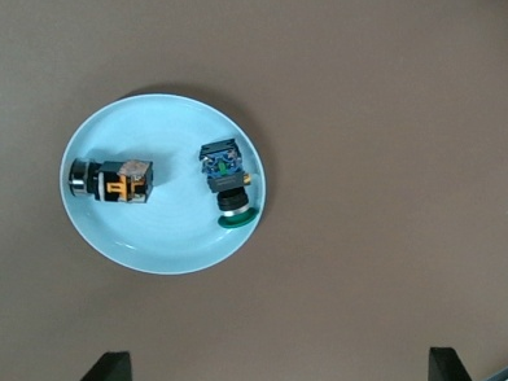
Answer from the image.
Tell me whether the orange switch at column 113, row 180 is above or below the gripper axis in the wrist view, and how far. Use a full sentence.
Answer:
The vertical component of the orange switch at column 113, row 180's offset from the gripper axis, in the wrist image, is 2.7 cm up.
For the plate at column 162, row 231, what's the left/right correction for the gripper? Use a full sentence.
Answer:
The left/right displacement of the plate at column 162, row 231 relative to the tool tip is 14.3 cm to the left.
how much to nudge the hand left or right for the orange switch at column 113, row 180
Use a full sentence.
Answer:
Measured sideways from the fingers, the position of the orange switch at column 113, row 180 is 16.8 cm to the left.
How far is it, along the gripper's heading, from the fingertips to the orange switch at column 113, row 180? Use a full sentence.
Answer:
The remaining forward travel before the fingers are even with the orange switch at column 113, row 180 is 28.1 cm.
What is the distance between the camera and the plate at column 162, row 231? Use a full sentence.
Answer:
The plate at column 162, row 231 appears at a camera distance of 50.4 cm.
